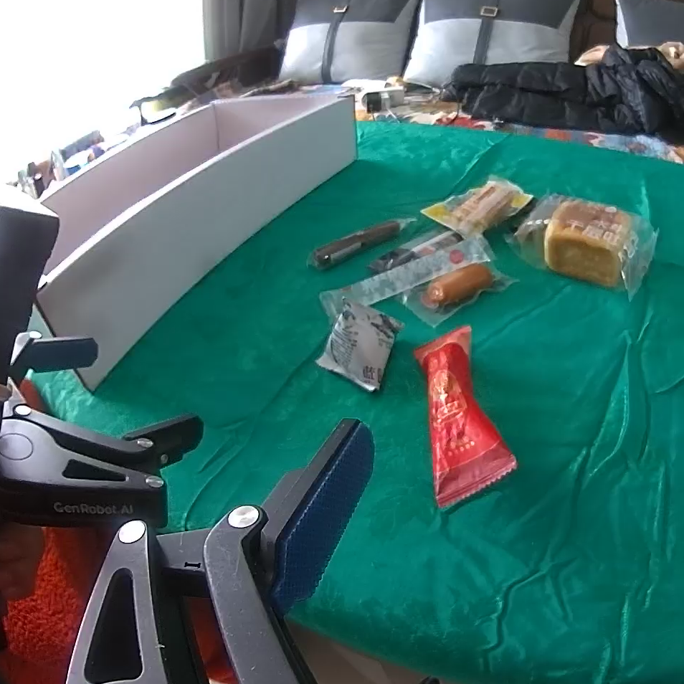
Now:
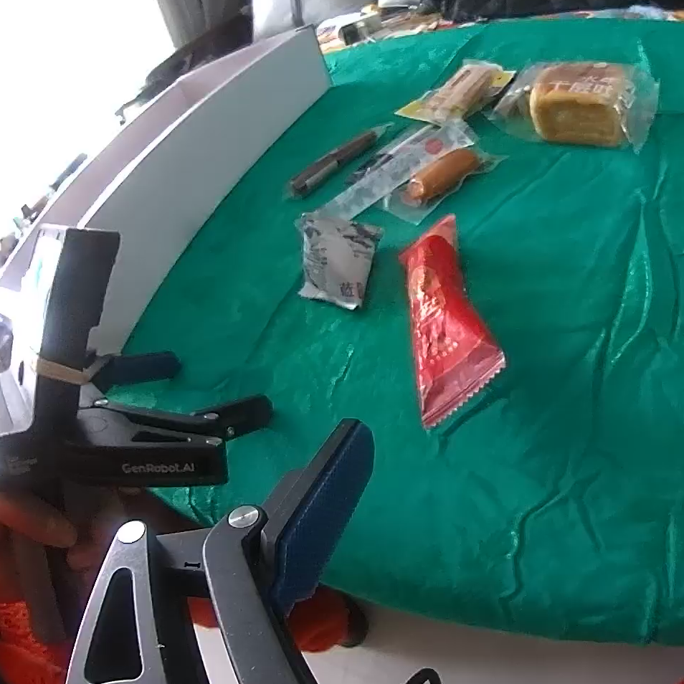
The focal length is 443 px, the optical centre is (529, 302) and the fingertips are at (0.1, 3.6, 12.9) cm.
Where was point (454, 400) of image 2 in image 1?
[466, 488]
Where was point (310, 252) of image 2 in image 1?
[342, 331]
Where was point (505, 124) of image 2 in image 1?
[519, 249]
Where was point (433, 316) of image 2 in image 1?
[454, 416]
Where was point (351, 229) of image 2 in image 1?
[378, 319]
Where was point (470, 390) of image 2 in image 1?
[482, 482]
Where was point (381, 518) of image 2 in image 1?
[384, 573]
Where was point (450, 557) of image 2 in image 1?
[443, 613]
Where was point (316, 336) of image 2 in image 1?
[333, 406]
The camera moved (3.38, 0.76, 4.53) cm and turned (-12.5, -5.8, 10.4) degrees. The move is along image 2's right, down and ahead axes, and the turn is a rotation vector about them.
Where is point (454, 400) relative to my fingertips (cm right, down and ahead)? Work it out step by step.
Same point in image 1: (466, 488)
Lens distortion: noticeable, but triangulation still works here
With the camera's turn undone = (466, 488) rotated by (12.5, 5.8, -10.4) degrees = (537, 386)
Disparity in x = 537 - 454 = 83 px
Pixels from centre = 537 - 529 = 8 px
Depth = (focal length * move right - pixels from centre * move ahead) / disparity = (443 * 3.38 - 8 * 4.53) / 83 = (1497.34 - 36.24) / 83 = 1461.1 / 83 = 17.6 cm
Right of the camera: about -3.1 cm
Down from the camera: about 4.0 cm
Offset = (right, down, depth) - fingertips = (-3.1, 4.0, 17.6) - (0.1, 3.6, 12.9) = (-3.2, 0.4, 4.7) cm
Would the fingertips close on that exact spot? no
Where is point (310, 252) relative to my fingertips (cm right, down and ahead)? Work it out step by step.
Same point in image 1: (342, 331)
Lens distortion: too large to triangulate
Depth by eye: about 23.5 cm
Right of the camera: about -12.8 cm
Down from the camera: about -3.0 cm
Offset = (right, down, depth) - fingertips = (-12.8, -3.0, 23.5) - (0.1, 3.6, 12.9) = (-12.9, -6.6, 10.6) cm
Would the fingertips close on that exact spot? no
